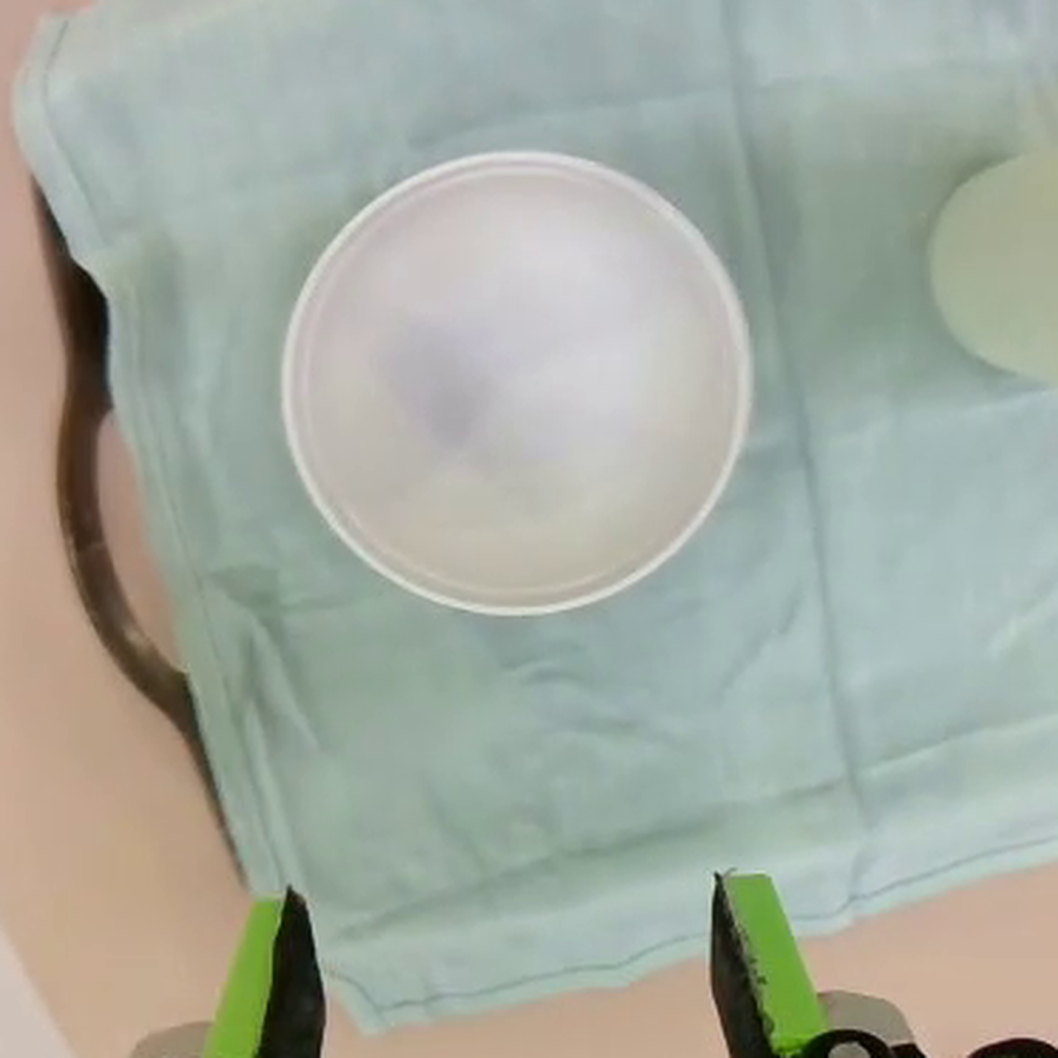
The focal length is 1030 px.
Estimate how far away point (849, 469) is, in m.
0.309
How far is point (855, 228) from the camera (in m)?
0.284
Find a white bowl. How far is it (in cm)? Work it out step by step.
Position in the image: (520, 384)
Opposite edges: (282, 384), (750, 384)
Size in pixels = 750 − 282 = 468 px
True size ≈ 11.9 cm
Distance = focal length × true size ÷ size in pixels = 1030 × 11.9 ÷ 468 = 26.2 cm
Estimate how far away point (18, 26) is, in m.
0.248
